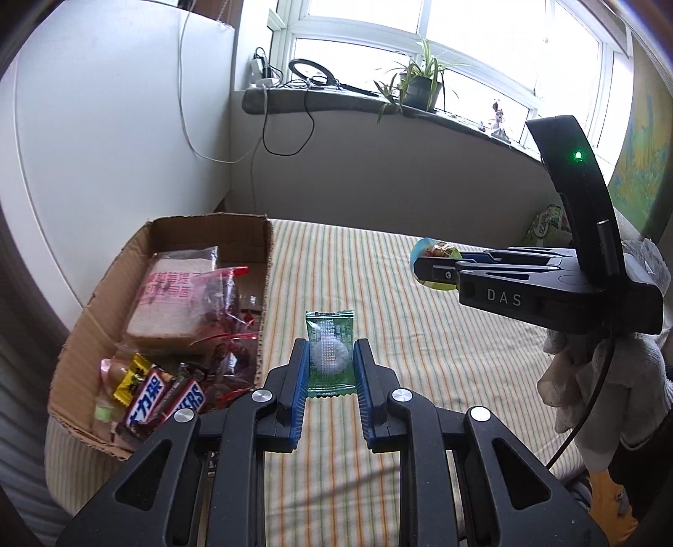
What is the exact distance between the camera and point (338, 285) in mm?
309

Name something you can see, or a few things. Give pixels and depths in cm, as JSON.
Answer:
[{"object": "small yellow-wrapped candy", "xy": [132, 381], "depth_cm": 15.4}, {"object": "small green mint candy", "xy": [330, 354], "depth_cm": 11.8}]

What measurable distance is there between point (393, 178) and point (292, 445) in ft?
2.519

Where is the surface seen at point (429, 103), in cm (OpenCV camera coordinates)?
(28.3, -50.7, 58.1)

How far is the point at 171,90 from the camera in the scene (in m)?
0.298

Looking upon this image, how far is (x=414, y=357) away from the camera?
0.811 ft

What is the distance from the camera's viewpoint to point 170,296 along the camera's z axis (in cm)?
20.9

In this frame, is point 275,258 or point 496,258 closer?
point 496,258

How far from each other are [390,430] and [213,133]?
68.9 cm

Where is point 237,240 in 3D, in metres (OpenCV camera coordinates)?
(-0.113, -0.047, 0.295)

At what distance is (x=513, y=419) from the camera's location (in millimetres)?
191

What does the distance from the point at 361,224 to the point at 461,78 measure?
4.020ft

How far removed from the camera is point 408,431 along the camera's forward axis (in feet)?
0.208

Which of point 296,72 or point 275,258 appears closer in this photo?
point 275,258

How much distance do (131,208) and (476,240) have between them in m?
1.023

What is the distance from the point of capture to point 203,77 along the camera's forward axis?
1.254 ft

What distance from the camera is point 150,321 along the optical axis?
0.624 feet

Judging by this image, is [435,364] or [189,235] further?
[189,235]
